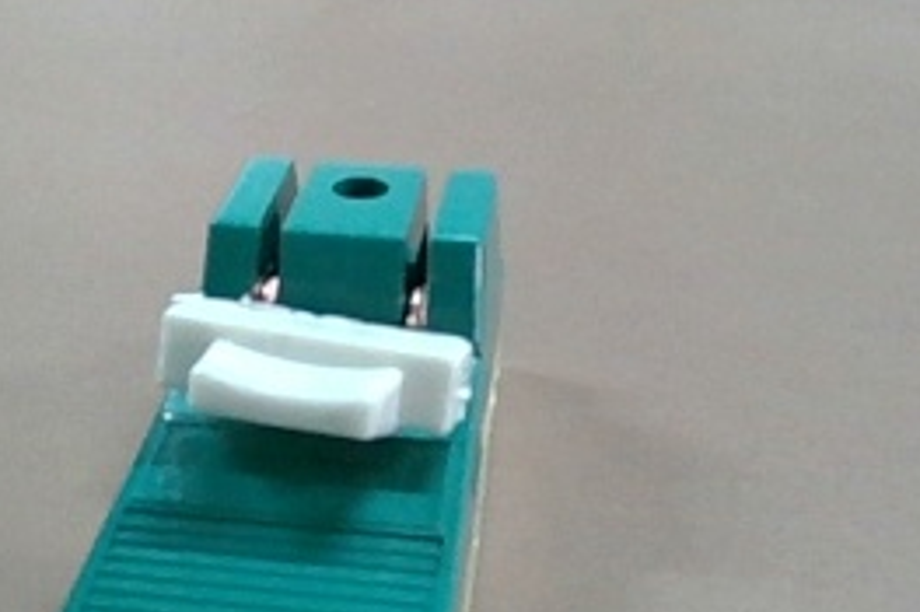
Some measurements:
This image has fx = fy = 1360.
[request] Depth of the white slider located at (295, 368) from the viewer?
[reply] Roughly 163 millimetres from the viewpoint.
